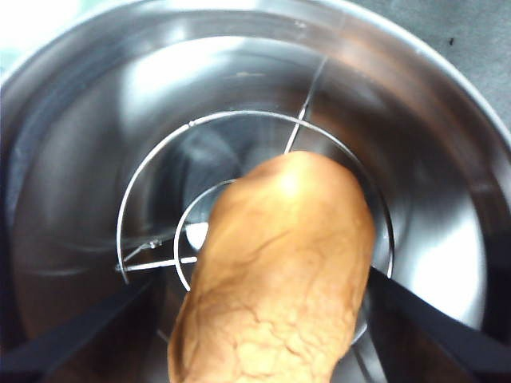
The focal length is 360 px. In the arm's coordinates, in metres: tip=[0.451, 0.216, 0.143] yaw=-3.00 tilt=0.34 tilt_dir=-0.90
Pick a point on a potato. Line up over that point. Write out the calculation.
Potato: at (270, 307)
Going straight down, the gripper lands at: (264, 276)
Error right in the image ~ 0.007 m
Error up in the image ~ 0.003 m
Image right, in the arm's axes = (cos(yaw), sin(yaw)) = (cos(-3.00), sin(-3.00)) = (-0.990, -0.141)
Image up, in the arm's axes = (-sin(yaw), cos(yaw)) = (0.141, -0.990)
Move = error right * image right + error up * image up = 0.007 * (-0.990, -0.141) + 0.003 * (0.141, -0.990) = (-0.007, -0.004) m
New position = tip + move = (0.451, 0.216) + (-0.007, -0.004) = (0.444, 0.212) m
Length of the move = sqrt((-0.007)**2 + (-0.004)**2) = 0.008 m
Lined up before moving (within 0.02 m)? 0.008 < 0.02, so yes
